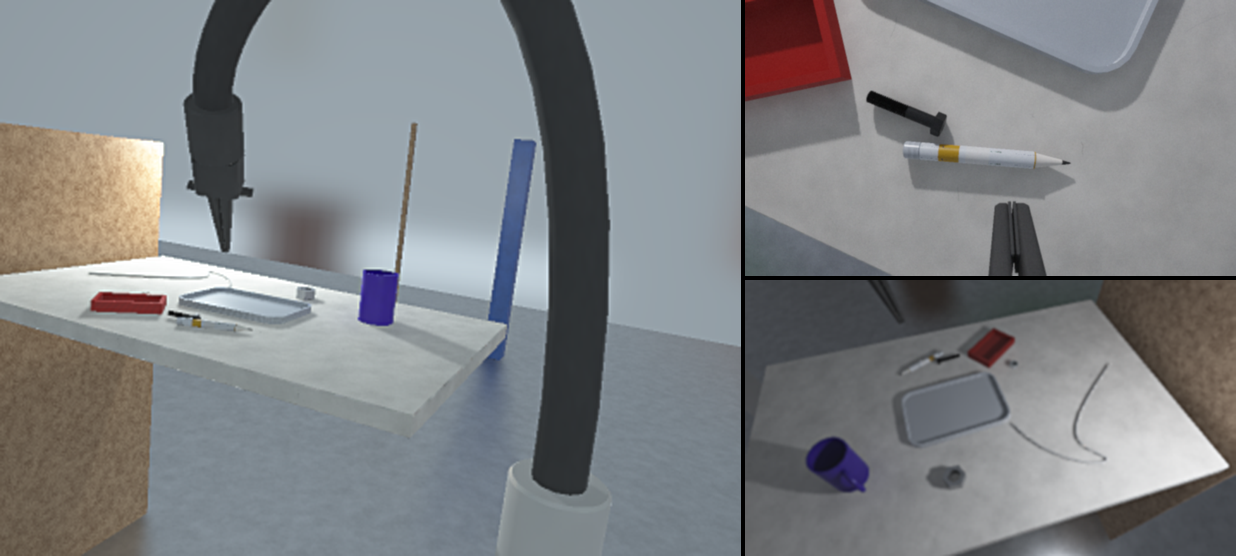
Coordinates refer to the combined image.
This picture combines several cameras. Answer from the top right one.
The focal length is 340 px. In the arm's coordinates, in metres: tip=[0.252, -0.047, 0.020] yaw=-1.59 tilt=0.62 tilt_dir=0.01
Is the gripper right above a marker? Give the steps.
Marker: at (978, 156)
Going straight down, the gripper lands at: (1002, 162)
Error right in the picture ≈ -0.017 m
Error up in the picture ≈ 0.006 m
Picture right, in the arm's axes = (cos(yaw), sin(yaw)) = (cos(-1.59), sin(-1.59)) = (-0.019, -1.000)
Picture up, in the arm's axes = (-sin(yaw), cos(yaw)) = (1.000, -0.019)
Move = error right × picture right + error up × picture up = -0.017 × (-0.019, -1.000) + 0.006 × (1.000, -0.019) = (0.006, 0.017) m
New position = tip + move = (0.252, -0.047) + (0.006, 0.017) = (0.258, -0.030) m
Length of the move = √(0.006² + 0.017²) = 0.018 m
Lined up (within 0.02 m)? 0.018 < 0.02, so yes
